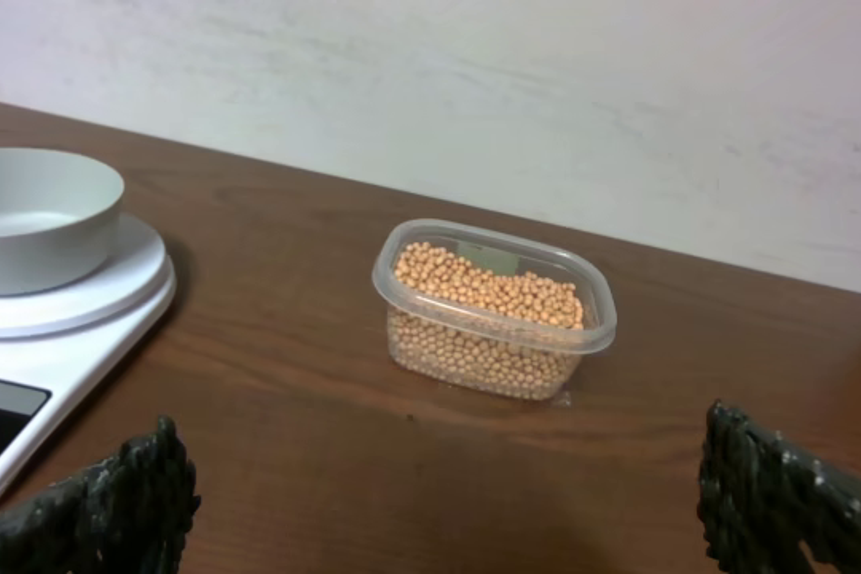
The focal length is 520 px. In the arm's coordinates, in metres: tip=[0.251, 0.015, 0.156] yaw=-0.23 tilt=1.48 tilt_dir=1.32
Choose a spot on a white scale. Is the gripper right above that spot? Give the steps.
White scale: pixel (26, 349)
Where the gripper would land: below the picture
Error right in the picture ≈ -0.207 m
Error up in the picture ≈ 0.163 m
Picture right, in the arm's axes = (cos(yaw), sin(yaw)) = (cos(-0.23), sin(-0.23)) = (0.974, -0.228)
Picture up, in the arm's axes = (-sin(yaw), cos(yaw)) = (0.228, 0.974)
Move = error right × picture right + error up × picture up = -0.207 × (0.974, -0.228) + 0.163 × (0.228, 0.974) = (-0.164, 0.206) m
Goal = tip + move = (0.251, 0.015) + (-0.164, 0.206) = (0.087, 0.221) m
Distance to move = √((-0.164)² + 0.206²) = 0.263 m
Lined up (within 0.02 m)? 0.263 ≥ 0.02, so no
